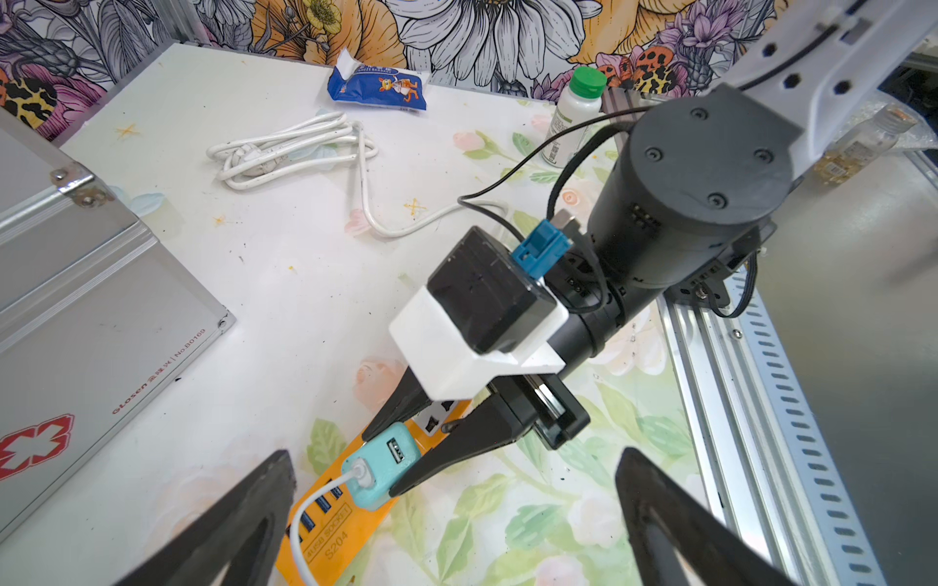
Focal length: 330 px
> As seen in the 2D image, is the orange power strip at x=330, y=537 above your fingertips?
No.
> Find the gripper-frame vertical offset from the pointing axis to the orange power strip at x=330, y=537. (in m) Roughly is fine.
Down: 0.15 meters.
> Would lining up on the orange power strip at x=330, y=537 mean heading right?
No.
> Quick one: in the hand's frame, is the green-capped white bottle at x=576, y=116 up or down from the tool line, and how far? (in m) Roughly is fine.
Up: 0.08 meters.
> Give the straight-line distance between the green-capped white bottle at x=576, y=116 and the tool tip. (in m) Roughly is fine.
About 0.41 meters.
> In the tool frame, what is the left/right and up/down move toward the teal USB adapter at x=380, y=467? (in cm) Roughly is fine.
Left: 4 centimeters; down: 7 centimeters.
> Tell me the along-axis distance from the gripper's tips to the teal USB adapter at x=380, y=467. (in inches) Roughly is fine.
About 2 inches.
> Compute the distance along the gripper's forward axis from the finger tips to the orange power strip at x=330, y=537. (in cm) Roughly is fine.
About 6 centimeters.
